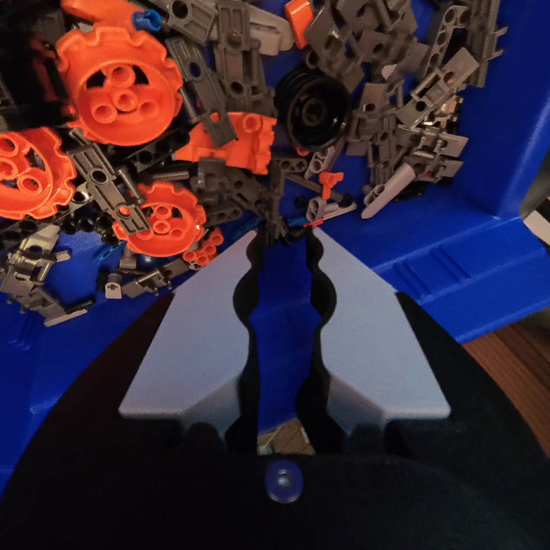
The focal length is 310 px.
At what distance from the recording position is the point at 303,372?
148 millimetres

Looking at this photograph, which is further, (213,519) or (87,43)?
(87,43)

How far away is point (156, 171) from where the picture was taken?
0.462 ft

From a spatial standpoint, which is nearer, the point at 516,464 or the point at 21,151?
the point at 516,464

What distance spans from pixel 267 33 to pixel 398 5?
57 millimetres

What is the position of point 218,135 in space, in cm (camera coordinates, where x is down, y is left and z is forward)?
(-5.7, 2.2, 12.5)

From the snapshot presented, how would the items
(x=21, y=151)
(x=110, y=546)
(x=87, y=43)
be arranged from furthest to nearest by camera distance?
(x=21, y=151)
(x=87, y=43)
(x=110, y=546)

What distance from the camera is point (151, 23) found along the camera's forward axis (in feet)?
0.308

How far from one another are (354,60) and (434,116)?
59mm

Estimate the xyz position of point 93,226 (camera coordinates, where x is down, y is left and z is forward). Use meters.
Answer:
(-0.022, 0.082, 0.144)

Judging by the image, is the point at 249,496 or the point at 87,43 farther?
the point at 87,43

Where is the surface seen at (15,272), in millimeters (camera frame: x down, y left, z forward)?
(-1, 118, 148)

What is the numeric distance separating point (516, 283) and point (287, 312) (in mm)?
118

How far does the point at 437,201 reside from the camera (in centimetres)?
19.1

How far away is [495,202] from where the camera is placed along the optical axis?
171 millimetres

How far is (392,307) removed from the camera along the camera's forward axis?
8.8 centimetres

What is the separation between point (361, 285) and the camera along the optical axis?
0.096 meters

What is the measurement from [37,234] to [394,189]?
183 millimetres

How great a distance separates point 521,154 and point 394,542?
175mm

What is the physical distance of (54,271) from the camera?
0.166 meters

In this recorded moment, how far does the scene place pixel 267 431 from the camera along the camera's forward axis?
13.9 cm

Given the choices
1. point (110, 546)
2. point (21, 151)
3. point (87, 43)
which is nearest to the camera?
point (110, 546)

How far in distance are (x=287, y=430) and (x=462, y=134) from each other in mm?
1611
